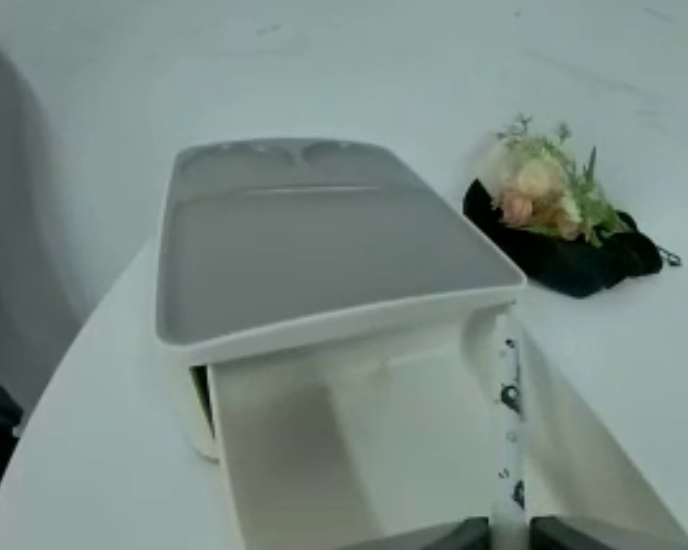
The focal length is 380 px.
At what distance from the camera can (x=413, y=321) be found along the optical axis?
0.648 feet

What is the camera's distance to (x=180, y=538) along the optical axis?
0.579 ft

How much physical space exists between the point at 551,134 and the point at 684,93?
226 millimetres

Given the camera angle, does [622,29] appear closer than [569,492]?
No

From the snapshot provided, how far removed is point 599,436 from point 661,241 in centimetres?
56.3

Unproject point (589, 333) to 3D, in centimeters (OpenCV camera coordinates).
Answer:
(22.4, 5.2, 30.5)

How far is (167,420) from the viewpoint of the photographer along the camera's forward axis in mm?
235

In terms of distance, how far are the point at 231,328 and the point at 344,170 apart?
7.91 inches

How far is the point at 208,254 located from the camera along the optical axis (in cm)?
22.6

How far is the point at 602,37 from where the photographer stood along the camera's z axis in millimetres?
379

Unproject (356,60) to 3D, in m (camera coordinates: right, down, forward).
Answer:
(0.002, -0.252, 0.448)

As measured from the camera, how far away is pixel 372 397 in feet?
0.734

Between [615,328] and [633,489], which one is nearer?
[633,489]

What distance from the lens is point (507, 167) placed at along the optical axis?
433mm

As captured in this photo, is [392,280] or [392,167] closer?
[392,280]

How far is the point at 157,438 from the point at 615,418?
31.2 centimetres

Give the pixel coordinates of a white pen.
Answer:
[500,497]

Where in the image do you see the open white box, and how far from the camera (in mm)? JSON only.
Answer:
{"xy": [333, 436], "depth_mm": 202}

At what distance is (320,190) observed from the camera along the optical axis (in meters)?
0.299
